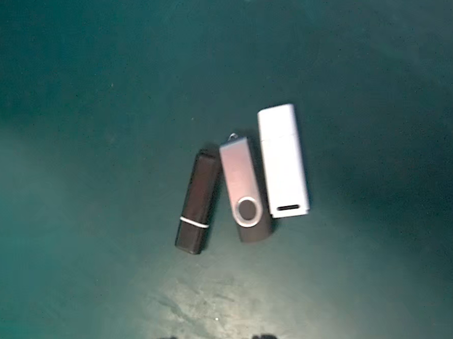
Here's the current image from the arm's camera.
The longest measurement of the white usb flash drive at column 277, row 119 is around 5.7 centimeters.
The span of the white usb flash drive at column 277, row 119 from edge to edge is 2.1 centimeters.
